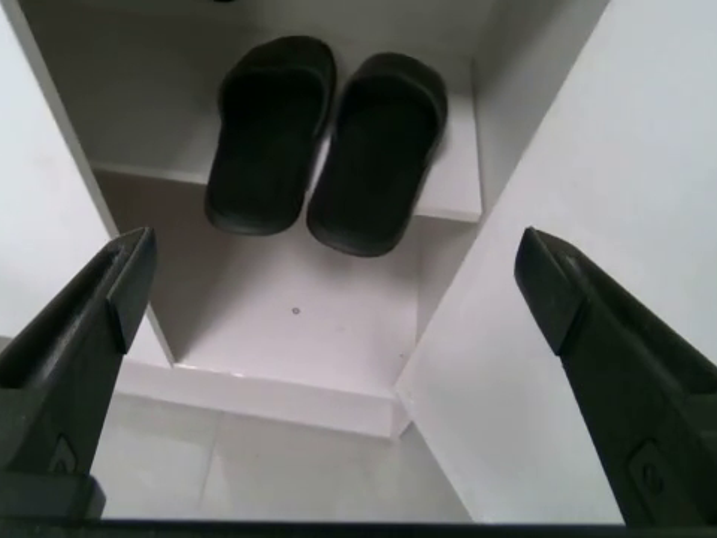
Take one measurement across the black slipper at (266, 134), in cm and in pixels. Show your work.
Physical size ≈ 6.9 cm
Edges: (222, 128), (318, 141)
Size in pixels = √((318 - 222)² + (141 - 128)²) = 97 px
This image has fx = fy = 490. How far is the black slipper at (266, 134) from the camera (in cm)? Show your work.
Distance = focal length · physical size / size in pixels = 490 · 6.9 / 97 = 34.9 cm
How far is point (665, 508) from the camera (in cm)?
7.6
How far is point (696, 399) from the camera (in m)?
0.074
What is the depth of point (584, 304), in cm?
9.8
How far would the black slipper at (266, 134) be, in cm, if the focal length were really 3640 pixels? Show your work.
Distance = focal length · physical size / size in pixels = 3640 · 6.9 / 97 = 258.9 cm
